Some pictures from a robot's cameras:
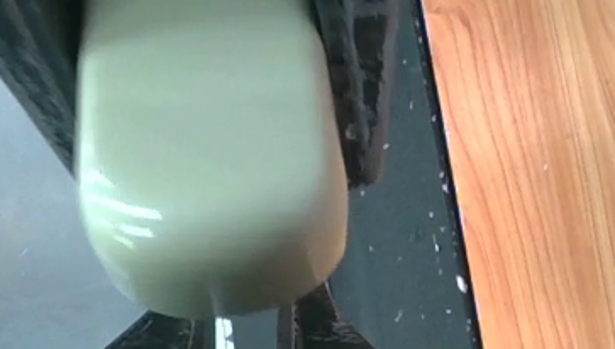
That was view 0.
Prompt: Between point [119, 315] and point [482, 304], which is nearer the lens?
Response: Point [482, 304].

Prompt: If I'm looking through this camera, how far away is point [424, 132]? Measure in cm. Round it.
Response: 34 cm.

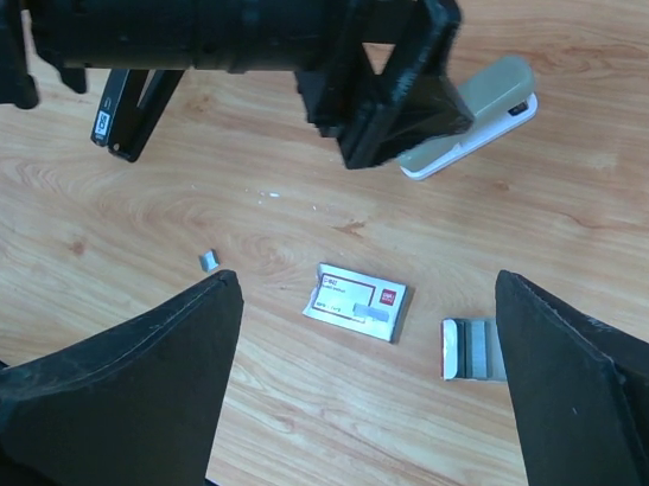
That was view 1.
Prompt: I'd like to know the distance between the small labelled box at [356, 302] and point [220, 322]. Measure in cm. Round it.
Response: 22 cm.

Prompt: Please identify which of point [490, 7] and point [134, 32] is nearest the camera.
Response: Point [134, 32].

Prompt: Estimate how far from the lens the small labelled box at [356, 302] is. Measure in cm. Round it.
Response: 35 cm.

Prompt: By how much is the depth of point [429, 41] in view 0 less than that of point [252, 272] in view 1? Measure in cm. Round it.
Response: 6 cm.

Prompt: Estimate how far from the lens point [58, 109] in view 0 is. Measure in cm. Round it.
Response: 8 cm.

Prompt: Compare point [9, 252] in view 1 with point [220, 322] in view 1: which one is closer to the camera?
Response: Point [220, 322] in view 1.

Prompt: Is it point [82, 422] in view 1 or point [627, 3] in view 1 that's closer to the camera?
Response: Point [82, 422] in view 1.

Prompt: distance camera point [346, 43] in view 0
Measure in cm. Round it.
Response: 8 cm.

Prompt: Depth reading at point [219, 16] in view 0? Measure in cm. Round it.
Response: 8 cm.

